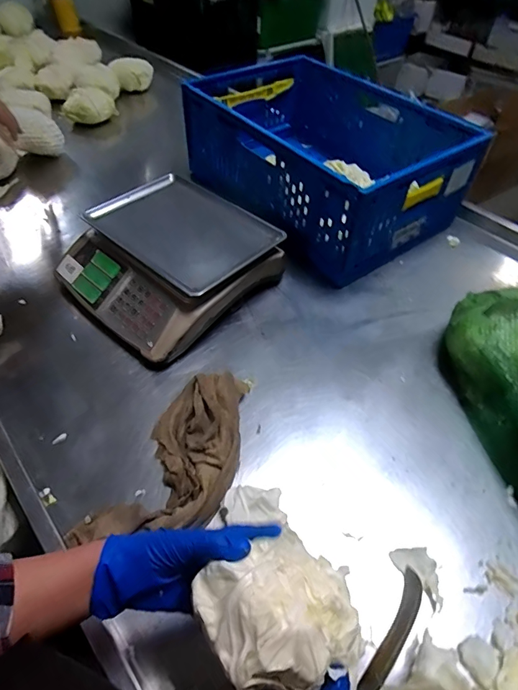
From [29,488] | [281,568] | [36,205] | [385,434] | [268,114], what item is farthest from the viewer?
[268,114]

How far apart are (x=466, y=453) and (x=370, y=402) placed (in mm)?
158

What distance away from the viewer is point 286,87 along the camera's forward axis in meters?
1.149

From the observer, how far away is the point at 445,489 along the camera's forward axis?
22.68 inches

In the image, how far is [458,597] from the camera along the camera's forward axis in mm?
488

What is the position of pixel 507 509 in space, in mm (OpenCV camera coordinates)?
(344, 228, 558)

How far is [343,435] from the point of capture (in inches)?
24.59

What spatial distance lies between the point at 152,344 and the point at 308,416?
28.5 cm

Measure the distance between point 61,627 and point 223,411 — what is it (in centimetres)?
32.5

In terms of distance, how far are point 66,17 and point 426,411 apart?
2290 mm

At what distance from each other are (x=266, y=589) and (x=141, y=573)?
111 millimetres

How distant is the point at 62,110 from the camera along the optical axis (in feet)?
4.208

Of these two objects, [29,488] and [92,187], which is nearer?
[29,488]

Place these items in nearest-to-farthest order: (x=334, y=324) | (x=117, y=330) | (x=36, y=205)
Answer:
(x=117, y=330) → (x=334, y=324) → (x=36, y=205)

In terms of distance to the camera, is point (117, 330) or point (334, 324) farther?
point (334, 324)

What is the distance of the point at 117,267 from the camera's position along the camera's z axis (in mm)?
753

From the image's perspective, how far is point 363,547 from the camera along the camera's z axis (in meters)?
0.522

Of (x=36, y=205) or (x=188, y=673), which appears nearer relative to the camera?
(x=188, y=673)

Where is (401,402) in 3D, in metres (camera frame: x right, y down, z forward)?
(0.236, 0.095, 0.668)

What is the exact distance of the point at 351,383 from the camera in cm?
68.9

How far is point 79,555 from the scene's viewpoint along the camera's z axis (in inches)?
13.68

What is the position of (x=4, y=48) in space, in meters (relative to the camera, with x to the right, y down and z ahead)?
(-0.812, -0.947, 1.287)

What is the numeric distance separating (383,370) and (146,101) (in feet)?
4.663
